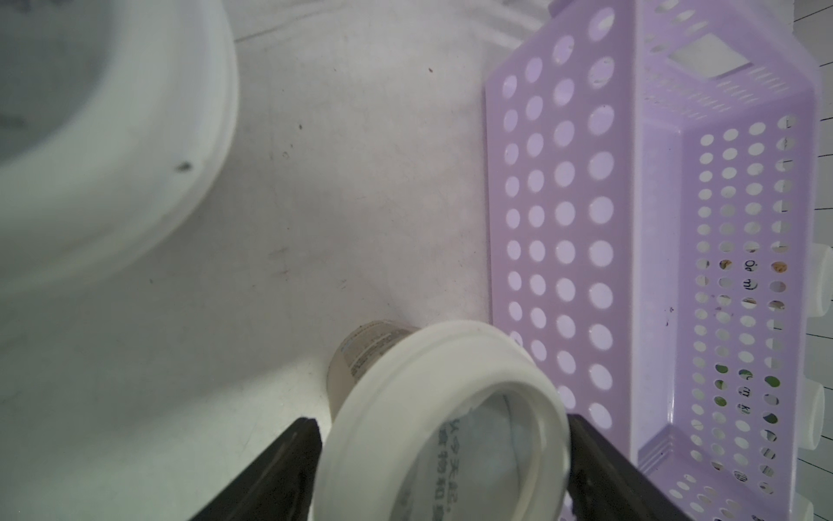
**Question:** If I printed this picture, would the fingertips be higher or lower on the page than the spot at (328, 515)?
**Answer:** Higher.

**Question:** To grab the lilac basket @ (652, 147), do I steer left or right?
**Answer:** Right.

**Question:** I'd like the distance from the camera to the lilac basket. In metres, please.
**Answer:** 0.244m.

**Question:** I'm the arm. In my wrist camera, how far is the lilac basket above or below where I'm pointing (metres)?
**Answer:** Up: 0.057m.

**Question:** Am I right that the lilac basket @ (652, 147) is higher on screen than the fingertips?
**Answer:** Yes.

